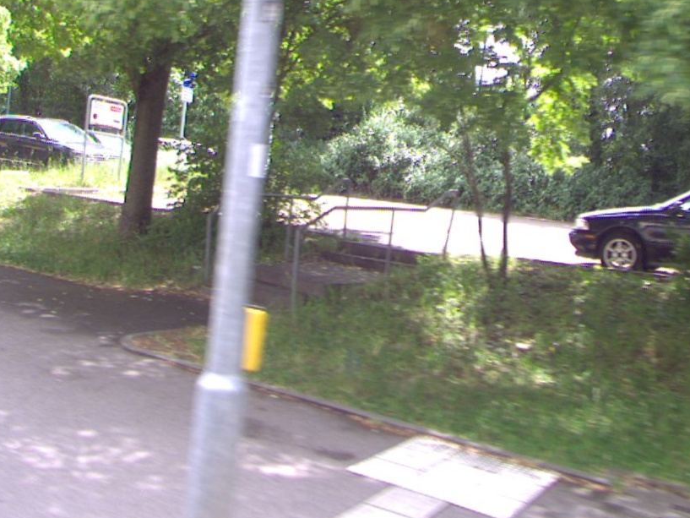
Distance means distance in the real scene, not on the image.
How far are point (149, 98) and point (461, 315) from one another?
6.14m

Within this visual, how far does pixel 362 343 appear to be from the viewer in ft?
24.8

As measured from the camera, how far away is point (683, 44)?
4066 mm

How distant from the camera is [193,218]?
39.0 ft

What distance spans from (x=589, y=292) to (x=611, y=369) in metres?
2.18

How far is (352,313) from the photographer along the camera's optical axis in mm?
8934

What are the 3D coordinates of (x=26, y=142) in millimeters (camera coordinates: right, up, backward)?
(-8329, 2939, -21851)

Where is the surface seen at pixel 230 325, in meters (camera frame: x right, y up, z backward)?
(-1.09, -0.61, -8.00)

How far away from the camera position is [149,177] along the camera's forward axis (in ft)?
40.2

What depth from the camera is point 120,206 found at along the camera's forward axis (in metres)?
14.7

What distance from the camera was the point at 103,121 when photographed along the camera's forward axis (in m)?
18.7

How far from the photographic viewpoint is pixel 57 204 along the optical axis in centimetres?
1442

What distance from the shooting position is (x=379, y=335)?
306 inches

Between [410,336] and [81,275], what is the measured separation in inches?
172

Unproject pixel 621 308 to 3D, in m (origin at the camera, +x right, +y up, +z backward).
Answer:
(2.95, -0.50, -8.88)

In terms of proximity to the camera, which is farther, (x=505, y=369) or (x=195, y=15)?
(x=505, y=369)

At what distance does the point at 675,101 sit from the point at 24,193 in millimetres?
14163

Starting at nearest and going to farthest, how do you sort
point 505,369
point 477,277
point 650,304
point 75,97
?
1. point 505,369
2. point 650,304
3. point 477,277
4. point 75,97

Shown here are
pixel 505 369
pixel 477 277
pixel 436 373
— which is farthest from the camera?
pixel 477 277

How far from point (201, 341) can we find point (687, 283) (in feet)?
16.4

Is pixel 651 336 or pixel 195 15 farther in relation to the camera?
pixel 651 336

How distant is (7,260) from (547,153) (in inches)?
298

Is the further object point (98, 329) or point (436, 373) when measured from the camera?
point (98, 329)
